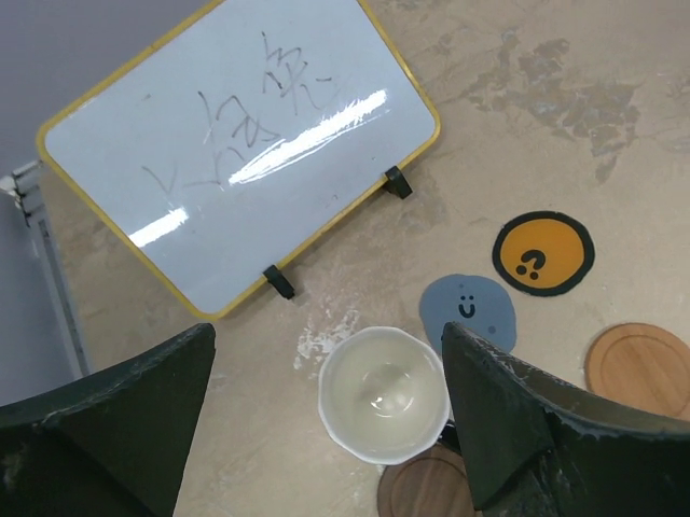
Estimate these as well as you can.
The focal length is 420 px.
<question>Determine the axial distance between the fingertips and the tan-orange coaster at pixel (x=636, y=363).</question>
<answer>Roughly 3.5 inches</answer>
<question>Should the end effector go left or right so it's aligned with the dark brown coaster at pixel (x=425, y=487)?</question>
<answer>Right</answer>
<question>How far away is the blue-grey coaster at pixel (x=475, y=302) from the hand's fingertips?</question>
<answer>Roughly 10.5 inches</answer>
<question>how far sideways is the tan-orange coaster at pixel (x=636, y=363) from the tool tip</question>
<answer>9.8 inches to the right</answer>
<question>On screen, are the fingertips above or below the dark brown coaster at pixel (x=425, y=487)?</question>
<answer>Above</answer>
